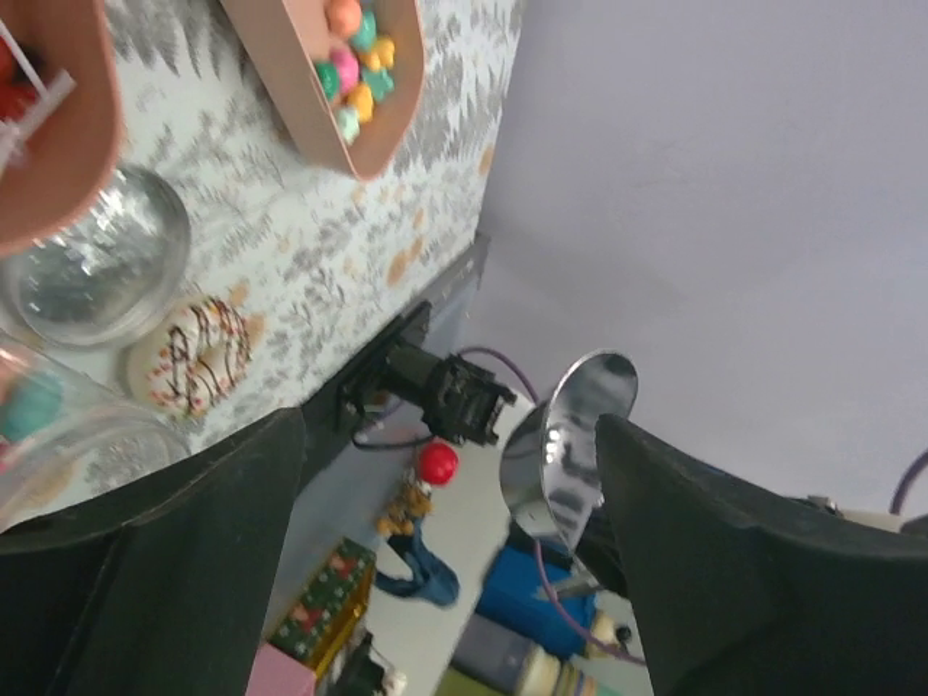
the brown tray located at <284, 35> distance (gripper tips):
19.8 centimeters
